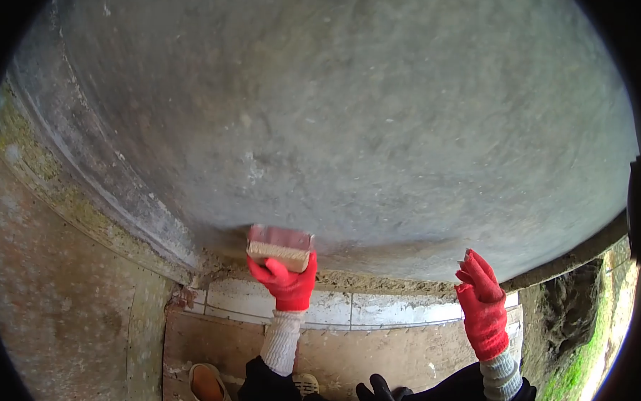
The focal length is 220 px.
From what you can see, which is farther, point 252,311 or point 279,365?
point 252,311

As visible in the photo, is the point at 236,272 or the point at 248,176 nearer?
the point at 248,176

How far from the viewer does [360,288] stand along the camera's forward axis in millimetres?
547

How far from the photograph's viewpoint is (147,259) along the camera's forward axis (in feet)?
0.918

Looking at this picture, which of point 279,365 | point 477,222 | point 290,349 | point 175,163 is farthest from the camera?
point 290,349

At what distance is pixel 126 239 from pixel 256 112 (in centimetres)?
27.9

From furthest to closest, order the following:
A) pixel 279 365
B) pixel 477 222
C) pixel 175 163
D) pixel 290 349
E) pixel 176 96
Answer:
pixel 290 349
pixel 279 365
pixel 477 222
pixel 175 163
pixel 176 96

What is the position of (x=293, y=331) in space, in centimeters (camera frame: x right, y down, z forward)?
(-4.7, 23.9, 34.8)

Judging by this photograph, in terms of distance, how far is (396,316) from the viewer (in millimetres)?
538

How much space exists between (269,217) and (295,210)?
0.149 ft

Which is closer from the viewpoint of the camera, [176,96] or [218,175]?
[176,96]

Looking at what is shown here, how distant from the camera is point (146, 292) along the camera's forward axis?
0.348 meters

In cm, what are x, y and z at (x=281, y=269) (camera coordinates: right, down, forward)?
(-6.0, 10.6, 32.1)

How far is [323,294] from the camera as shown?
1.794 ft

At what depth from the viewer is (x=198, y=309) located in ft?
1.545

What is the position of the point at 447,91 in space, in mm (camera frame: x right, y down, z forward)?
(79, -68, 107)

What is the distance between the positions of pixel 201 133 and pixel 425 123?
0.174 m

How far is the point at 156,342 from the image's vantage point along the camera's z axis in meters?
0.352

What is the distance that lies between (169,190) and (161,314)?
1.318ft

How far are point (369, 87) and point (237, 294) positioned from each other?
56.4 centimetres

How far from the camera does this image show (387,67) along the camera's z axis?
103mm

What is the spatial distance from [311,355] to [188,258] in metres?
0.383

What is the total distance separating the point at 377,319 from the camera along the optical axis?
1.731ft
